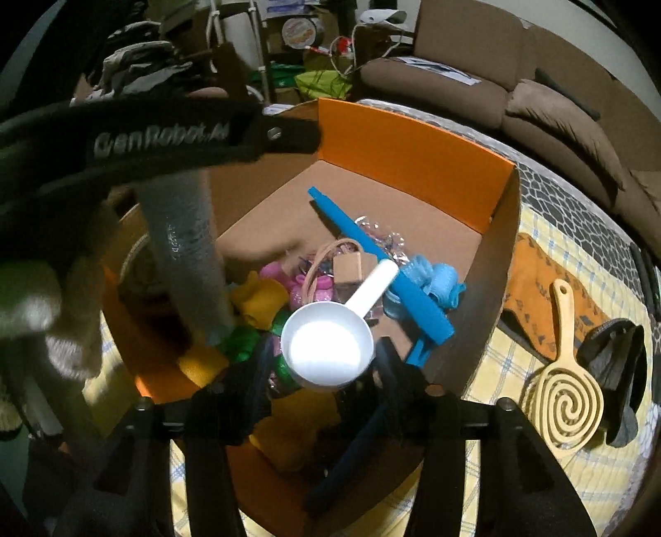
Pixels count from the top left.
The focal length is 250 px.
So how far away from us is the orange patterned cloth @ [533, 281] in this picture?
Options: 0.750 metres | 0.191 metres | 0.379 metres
0.191 metres
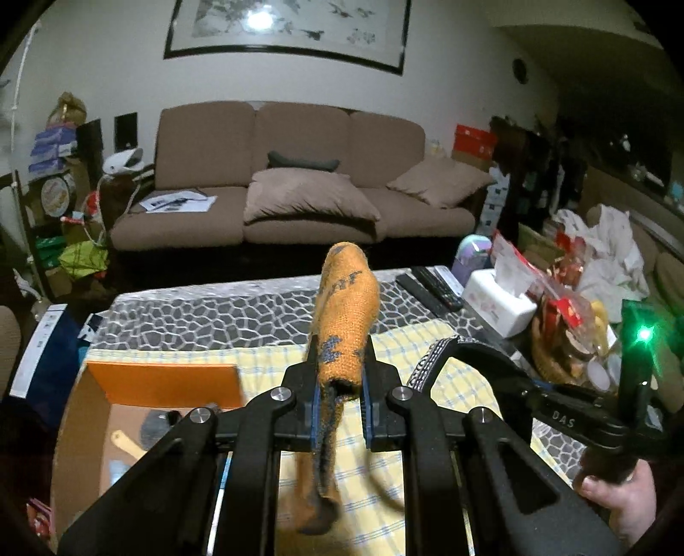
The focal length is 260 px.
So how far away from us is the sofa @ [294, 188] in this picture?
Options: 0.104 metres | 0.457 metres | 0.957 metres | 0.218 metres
0.957 metres
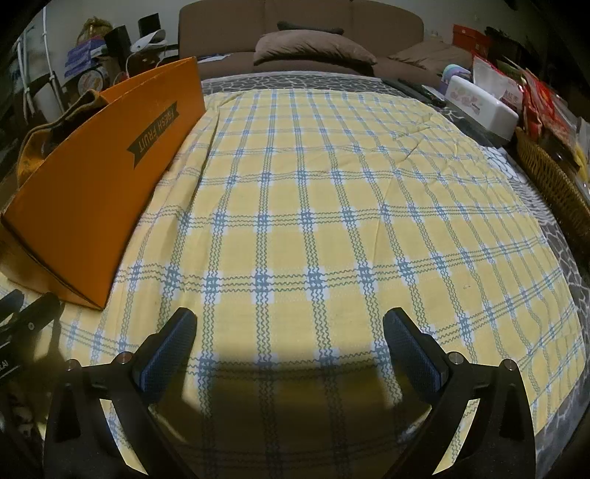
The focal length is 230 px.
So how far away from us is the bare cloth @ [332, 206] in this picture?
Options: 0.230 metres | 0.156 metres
0.156 metres
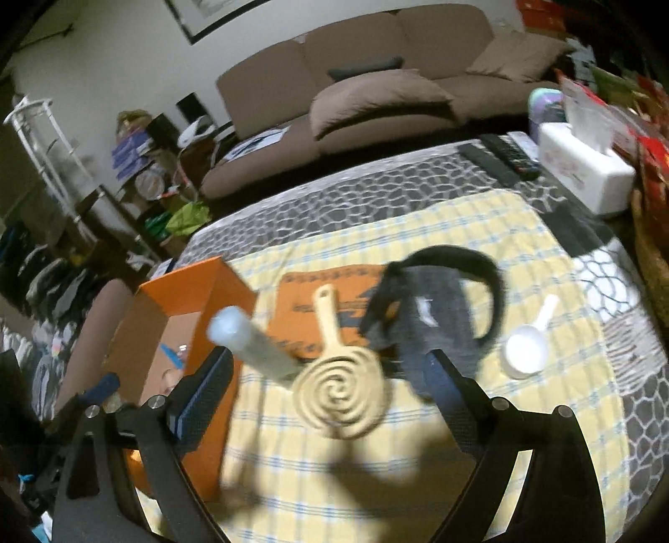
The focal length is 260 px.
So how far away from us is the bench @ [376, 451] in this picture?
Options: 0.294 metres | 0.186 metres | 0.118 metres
0.186 metres
